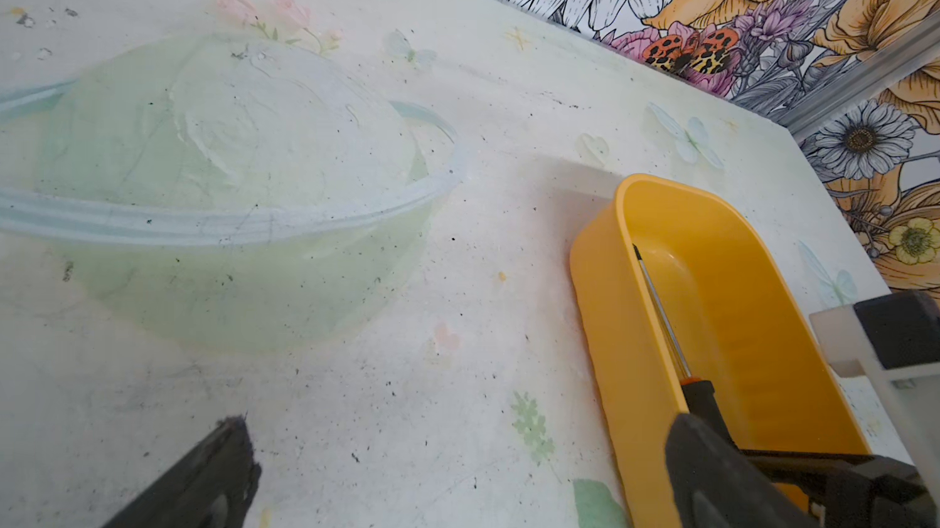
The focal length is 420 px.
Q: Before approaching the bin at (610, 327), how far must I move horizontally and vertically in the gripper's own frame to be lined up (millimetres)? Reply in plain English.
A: In the end effector's frame, pointing the fingers straight at the bin at (610, 327) calls for a shift of 90 mm right and 86 mm down.
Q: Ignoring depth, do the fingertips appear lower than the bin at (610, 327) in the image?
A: Yes.
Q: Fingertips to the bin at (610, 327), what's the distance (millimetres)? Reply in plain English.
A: Measured at the fingertips, my distance to the bin at (610, 327) is 180 mm.
